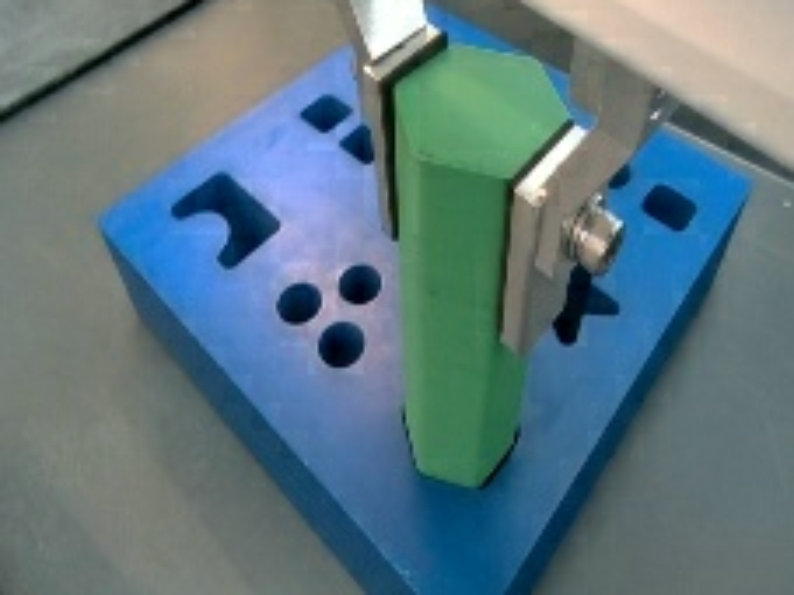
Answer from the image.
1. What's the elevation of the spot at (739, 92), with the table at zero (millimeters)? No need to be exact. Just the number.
179
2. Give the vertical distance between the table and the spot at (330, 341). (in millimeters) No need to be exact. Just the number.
45
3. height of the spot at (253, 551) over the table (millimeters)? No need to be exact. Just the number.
0
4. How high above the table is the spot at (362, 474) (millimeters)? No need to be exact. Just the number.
49
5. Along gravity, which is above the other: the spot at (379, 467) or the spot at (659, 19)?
spot at (659, 19)
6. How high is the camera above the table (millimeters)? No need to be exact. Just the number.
215
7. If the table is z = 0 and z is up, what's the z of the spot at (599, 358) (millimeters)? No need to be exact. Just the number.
49
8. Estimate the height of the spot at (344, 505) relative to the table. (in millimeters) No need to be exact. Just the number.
49
